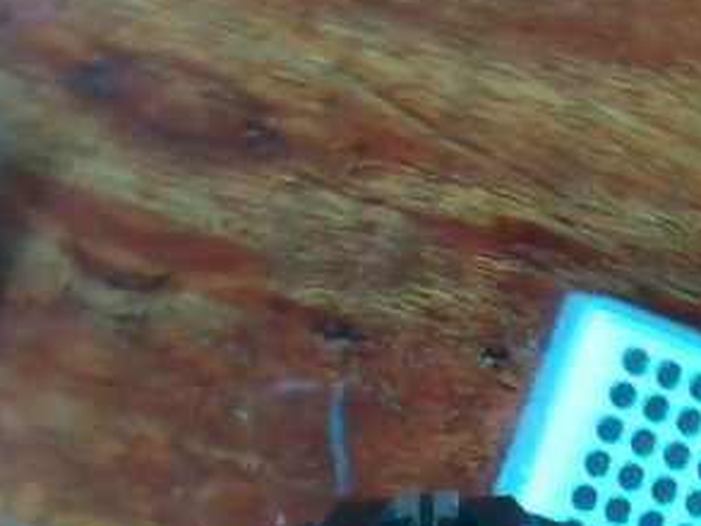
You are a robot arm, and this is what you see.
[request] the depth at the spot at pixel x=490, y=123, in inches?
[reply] Around 14.4 in
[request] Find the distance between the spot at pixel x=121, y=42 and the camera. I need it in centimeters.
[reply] Around 37.2 cm
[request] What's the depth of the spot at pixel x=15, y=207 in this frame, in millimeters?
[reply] Around 378 mm
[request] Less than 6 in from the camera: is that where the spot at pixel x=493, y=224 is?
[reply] No
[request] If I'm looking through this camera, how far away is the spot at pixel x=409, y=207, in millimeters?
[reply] Around 370 mm
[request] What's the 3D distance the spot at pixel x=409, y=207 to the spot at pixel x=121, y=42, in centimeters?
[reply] Around 11.2 cm
